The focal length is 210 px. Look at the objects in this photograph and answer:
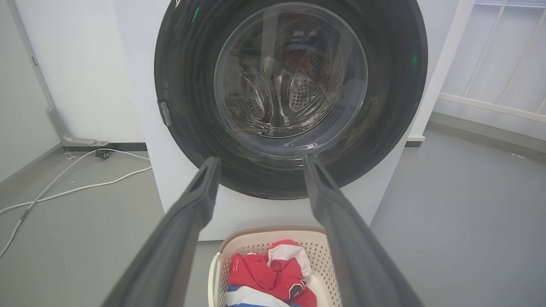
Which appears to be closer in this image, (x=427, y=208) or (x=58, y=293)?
(x=58, y=293)

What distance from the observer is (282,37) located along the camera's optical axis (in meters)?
0.390

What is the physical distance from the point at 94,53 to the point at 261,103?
860 mm

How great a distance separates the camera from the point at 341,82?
44.6 centimetres

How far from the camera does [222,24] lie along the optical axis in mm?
341

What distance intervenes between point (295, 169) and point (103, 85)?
977 mm

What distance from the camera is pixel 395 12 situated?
322 mm

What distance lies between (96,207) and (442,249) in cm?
121.8

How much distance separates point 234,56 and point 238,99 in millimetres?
87

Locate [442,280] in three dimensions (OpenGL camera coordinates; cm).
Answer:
(49.1, -38.1, -57.1)

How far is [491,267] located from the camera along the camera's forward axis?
0.602m

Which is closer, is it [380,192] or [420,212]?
[380,192]

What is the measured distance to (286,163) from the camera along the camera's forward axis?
478 millimetres

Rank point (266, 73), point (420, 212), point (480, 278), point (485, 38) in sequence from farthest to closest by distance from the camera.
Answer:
point (485, 38) → point (420, 212) → point (480, 278) → point (266, 73)

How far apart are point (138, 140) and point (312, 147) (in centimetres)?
96.7

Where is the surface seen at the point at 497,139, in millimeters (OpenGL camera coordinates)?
(1548, 55, -1351)

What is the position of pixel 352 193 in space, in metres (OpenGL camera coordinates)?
(0.226, -0.126, -0.574)

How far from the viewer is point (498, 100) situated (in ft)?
4.575

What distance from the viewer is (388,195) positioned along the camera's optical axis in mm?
876

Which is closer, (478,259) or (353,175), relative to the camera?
(353,175)

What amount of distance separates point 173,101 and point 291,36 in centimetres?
24.7

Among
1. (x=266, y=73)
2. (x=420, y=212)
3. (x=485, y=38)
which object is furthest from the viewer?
(x=485, y=38)

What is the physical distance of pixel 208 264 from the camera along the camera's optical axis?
578 mm
